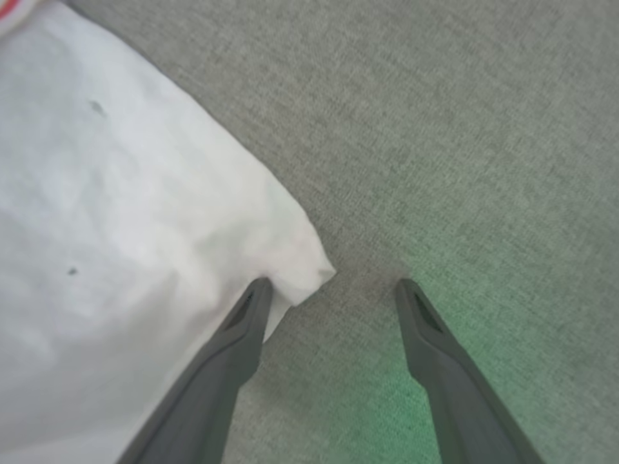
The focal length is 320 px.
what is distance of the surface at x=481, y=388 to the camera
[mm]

67 mm

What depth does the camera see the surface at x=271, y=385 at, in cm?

12.7 cm

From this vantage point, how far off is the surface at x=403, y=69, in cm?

12.6 cm

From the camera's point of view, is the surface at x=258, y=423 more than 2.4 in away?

yes

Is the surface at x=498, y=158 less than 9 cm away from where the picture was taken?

no

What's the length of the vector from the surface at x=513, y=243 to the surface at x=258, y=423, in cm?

12.8 cm

